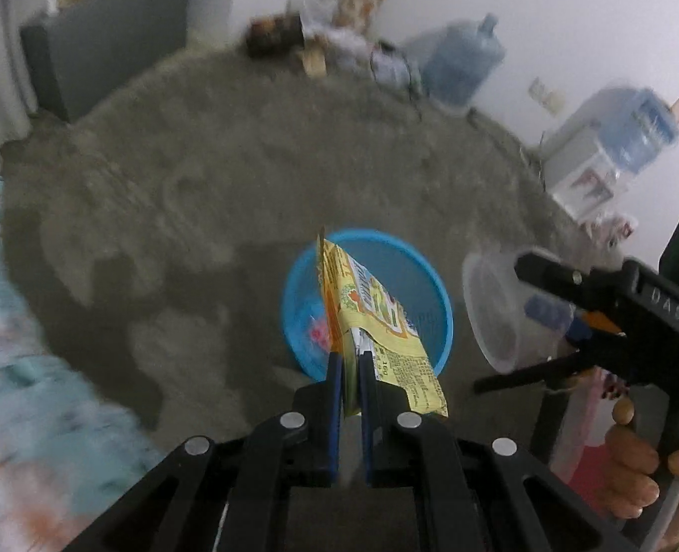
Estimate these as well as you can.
Measured from the camera, the spot at pixel (346, 226) is 72 centimetres away.
Measured from the camera, the spot at pixel (390, 524) is 48 centimetres away.
Measured from the camera, the spot at pixel (434, 171) is 90 centimetres away.
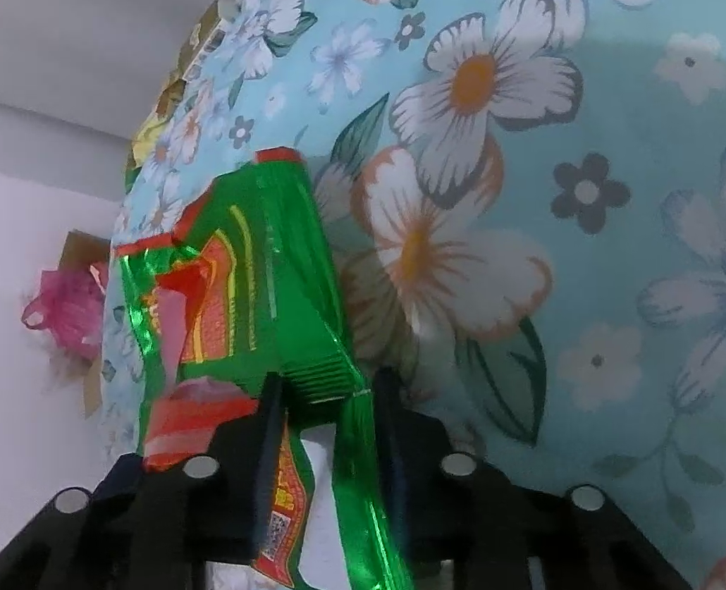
Measured from the camera, the spot at pixel (667, 459) is 6 centimetres away.
Measured from the camera, the spot at pixel (212, 517) is 7 centimetres away.
Measured from the camera, the spot at pixel (39, 479) is 104 centimetres away.
